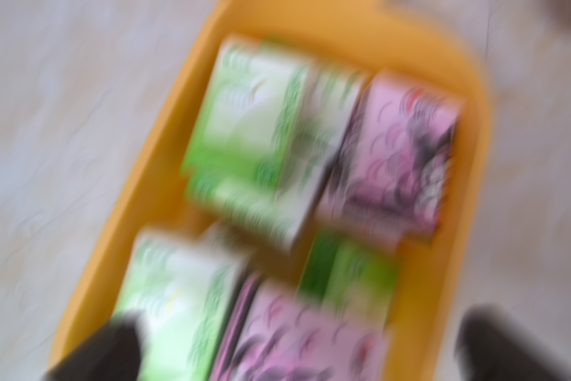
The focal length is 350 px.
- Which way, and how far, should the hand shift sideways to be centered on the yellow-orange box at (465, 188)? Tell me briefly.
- Just about 8.9 cm to the right.
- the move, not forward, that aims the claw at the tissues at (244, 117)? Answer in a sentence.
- You'd go 3.0 cm to the left and 1.5 cm up.
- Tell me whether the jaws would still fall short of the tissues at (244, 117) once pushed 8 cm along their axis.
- Yes
